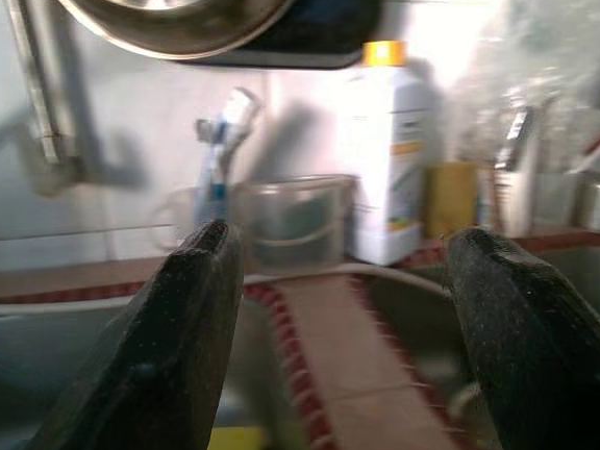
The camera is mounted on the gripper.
The distance between the lens and the point at (238, 129) is 39.7 cm.
When the point at (153, 288) and the point at (531, 154) are compared by camera distance, the farther is the point at (531, 154).
Out of the point at (140, 176) and the point at (557, 281), closest to the camera is the point at (557, 281).
The camera sees the point at (369, 238) at a depth of 45.0 cm.
